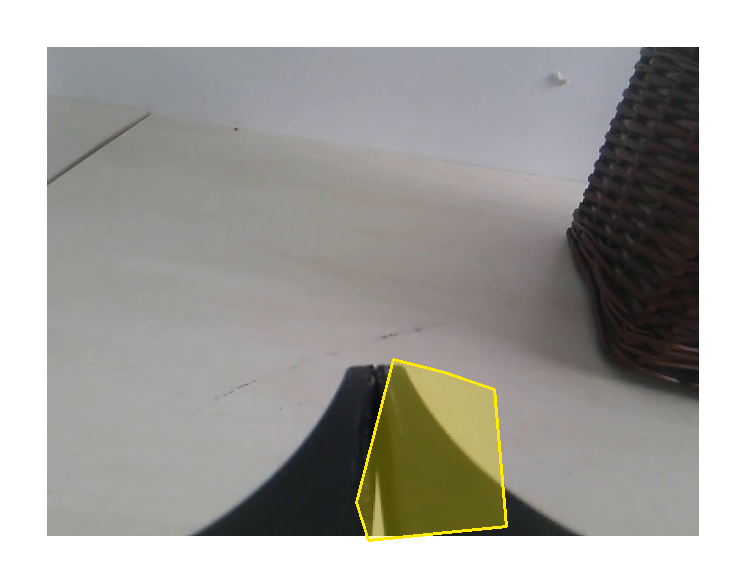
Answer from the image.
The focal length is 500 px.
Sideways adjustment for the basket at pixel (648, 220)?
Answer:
right by 19.1 centimetres
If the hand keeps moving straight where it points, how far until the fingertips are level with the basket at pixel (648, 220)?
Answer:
24.1 centimetres
